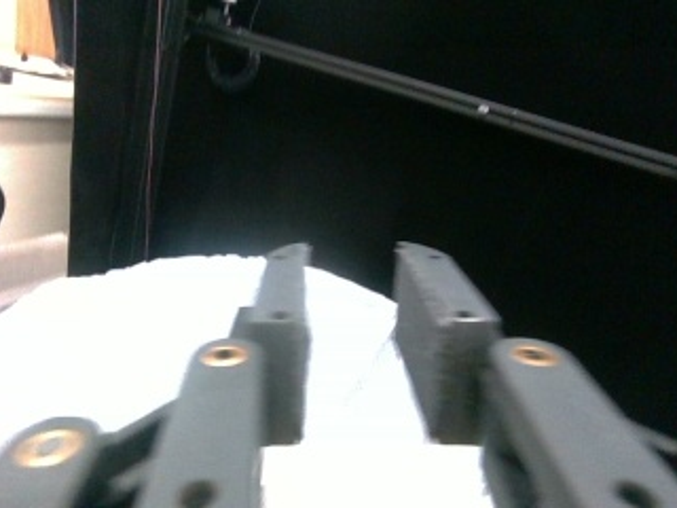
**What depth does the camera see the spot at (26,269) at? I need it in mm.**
1745 millimeters

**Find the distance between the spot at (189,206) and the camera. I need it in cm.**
157.1 centimeters

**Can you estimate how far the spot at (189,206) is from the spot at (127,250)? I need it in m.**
0.283 meters

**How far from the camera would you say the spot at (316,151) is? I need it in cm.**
132.6 centimeters

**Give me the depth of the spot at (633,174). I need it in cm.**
102.3 centimeters

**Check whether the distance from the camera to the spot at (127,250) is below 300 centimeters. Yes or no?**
Yes

